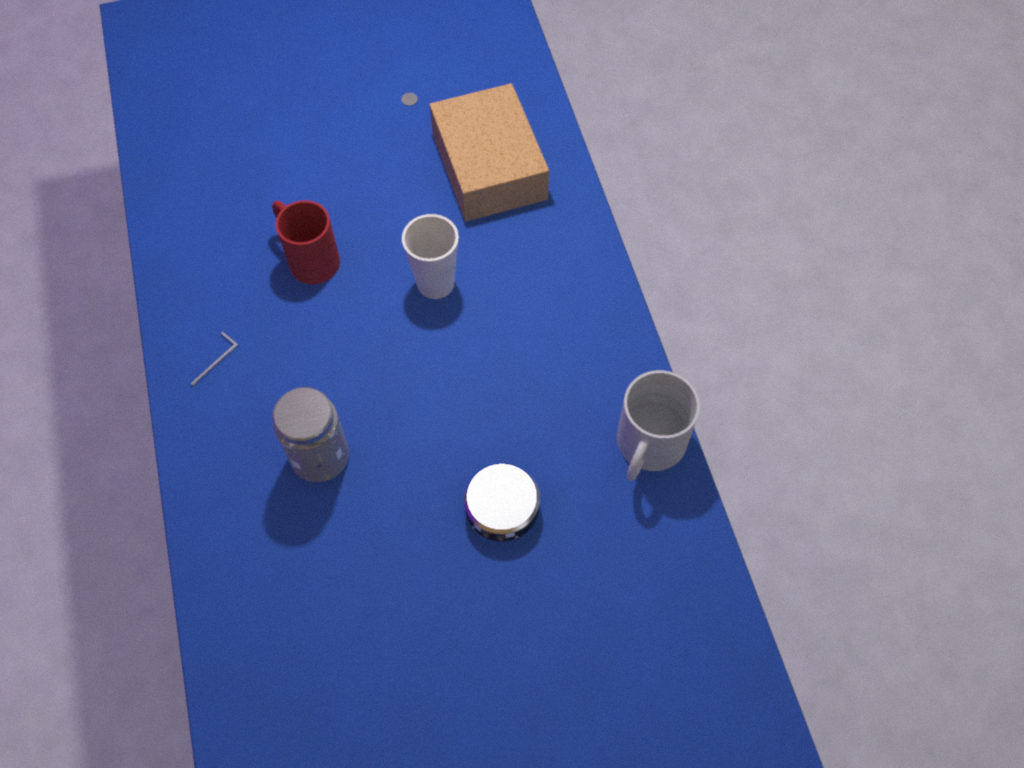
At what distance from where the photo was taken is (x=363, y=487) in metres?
1.225

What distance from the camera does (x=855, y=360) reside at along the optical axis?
2061 millimetres

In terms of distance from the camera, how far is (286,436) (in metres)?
1.125

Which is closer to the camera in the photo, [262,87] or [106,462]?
[262,87]

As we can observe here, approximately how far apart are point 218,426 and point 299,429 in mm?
181

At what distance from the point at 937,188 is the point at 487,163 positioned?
129.7cm

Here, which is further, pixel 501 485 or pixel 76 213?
pixel 76 213

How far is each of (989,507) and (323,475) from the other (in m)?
1.303

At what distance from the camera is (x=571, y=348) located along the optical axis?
4.291 feet

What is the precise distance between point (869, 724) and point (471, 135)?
115.7 centimetres

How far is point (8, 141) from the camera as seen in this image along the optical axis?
2.312m

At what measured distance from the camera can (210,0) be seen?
1579 mm

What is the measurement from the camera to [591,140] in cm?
231.0

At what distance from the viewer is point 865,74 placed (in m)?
2.395

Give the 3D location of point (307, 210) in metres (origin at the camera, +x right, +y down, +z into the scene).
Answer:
(-0.254, -0.216, 1.315)

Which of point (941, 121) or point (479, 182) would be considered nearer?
point (479, 182)

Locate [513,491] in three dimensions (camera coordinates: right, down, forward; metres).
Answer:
(0.002, 0.120, 1.185)
